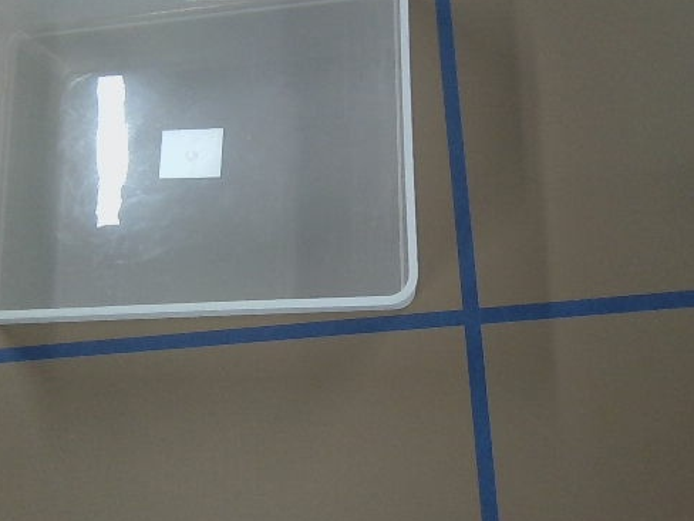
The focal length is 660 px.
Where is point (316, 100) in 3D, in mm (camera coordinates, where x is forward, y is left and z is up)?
(452, 21, 108)

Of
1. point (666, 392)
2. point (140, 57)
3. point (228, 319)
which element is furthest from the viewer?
point (140, 57)

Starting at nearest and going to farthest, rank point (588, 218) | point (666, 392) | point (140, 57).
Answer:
point (666, 392) < point (588, 218) < point (140, 57)

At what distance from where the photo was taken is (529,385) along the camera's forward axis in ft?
1.301

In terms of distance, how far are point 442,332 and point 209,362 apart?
0.501 feet

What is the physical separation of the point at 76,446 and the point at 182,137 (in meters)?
0.220

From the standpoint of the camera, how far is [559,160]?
417mm

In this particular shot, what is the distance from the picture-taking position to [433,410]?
403mm

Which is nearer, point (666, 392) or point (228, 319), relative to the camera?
point (666, 392)

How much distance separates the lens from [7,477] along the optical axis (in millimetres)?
442

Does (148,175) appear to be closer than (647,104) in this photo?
No

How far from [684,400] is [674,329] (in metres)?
0.042

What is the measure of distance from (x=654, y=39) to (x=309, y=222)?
249 millimetres

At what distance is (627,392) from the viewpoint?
0.387 m

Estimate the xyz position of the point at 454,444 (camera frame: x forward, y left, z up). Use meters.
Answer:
(0.398, -0.065, -0.112)

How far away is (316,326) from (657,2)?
30.1 cm

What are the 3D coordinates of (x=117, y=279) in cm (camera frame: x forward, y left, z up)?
(45.4, 15.7, -1.3)

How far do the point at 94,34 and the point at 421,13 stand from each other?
0.782 feet

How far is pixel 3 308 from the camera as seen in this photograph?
0.465 m

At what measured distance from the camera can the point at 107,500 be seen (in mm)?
428

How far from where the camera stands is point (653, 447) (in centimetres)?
37.9

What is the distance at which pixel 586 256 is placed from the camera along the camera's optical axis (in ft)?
1.326

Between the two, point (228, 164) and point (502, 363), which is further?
point (228, 164)
